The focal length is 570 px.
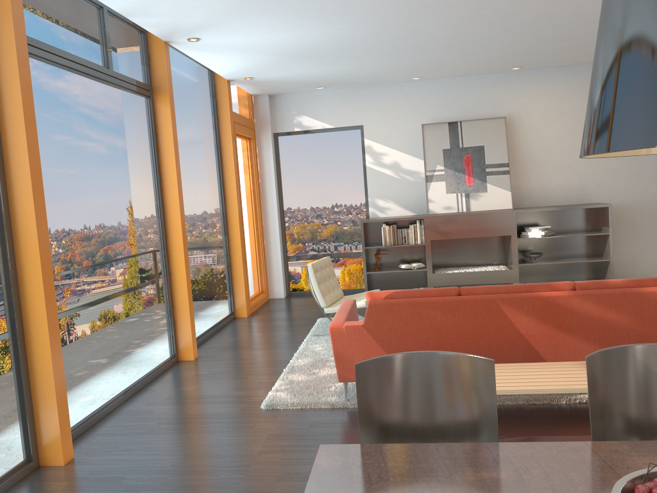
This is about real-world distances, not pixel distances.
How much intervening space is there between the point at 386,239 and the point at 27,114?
545cm

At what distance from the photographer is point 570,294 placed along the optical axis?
3776 mm

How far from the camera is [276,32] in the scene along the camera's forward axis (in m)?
5.47

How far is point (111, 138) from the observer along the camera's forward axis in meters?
4.76

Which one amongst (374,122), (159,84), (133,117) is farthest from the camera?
(374,122)

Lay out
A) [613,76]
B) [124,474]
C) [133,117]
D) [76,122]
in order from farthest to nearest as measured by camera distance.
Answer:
[133,117]
[76,122]
[124,474]
[613,76]

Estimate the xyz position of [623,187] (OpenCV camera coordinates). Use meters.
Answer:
(4.28, -0.78, 8.24)

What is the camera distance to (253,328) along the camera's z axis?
6.94m

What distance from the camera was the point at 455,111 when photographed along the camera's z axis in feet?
27.7

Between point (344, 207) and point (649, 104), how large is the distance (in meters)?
7.85

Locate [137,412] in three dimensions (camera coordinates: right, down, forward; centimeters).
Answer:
(-147, 132, 439)

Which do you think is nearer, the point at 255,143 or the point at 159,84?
the point at 159,84

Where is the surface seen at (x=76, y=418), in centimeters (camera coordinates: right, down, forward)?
(-179, 125, 403)

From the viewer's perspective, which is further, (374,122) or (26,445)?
(374,122)

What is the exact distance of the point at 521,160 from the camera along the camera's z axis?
8386mm

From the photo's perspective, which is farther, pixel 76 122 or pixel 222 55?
pixel 222 55

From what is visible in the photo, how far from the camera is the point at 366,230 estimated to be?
28.3 feet

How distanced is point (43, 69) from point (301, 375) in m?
3.05

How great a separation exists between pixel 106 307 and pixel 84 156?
3.92 ft

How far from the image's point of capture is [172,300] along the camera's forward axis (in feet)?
18.7

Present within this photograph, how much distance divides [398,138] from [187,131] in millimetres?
3436

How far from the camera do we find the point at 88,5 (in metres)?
4.54

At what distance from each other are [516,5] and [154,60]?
343cm
